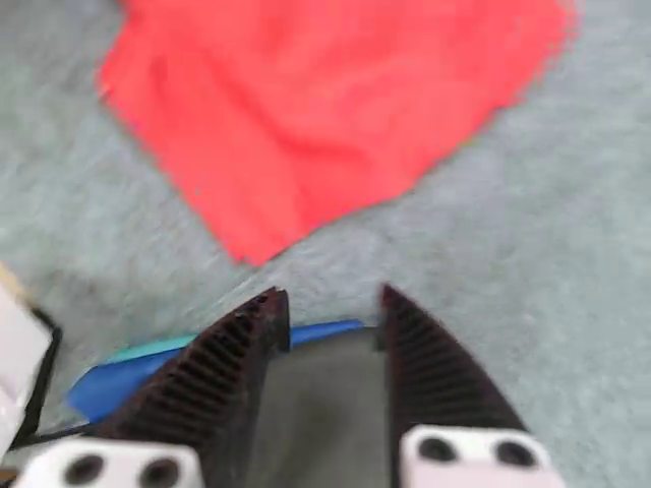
(1) what is distance between the spot at [188, 318] and the spot at [420, 272]
(a) 7 cm
(b) 14 cm
Solution: b
(2) Measure how far the spot at [397, 78] and the spot at [468, 310] are from each other.
(a) 24 cm
(b) 15 cm
Solution: b
(3) Depth ordering question: the spot at [463, 319] in front of the spot at [187, 175] relative to the camera?
(a) Yes
(b) No
Solution: b
(4) which is nearer, the spot at [84, 289] or the spot at [468, 310]
(a) the spot at [468, 310]
(b) the spot at [84, 289]
Solution: b
(5) Estimate the camera's range to the spot at [420, 272].
(a) 54 cm
(b) 38 cm
(c) 27 cm
(d) 19 cm
Solution: c
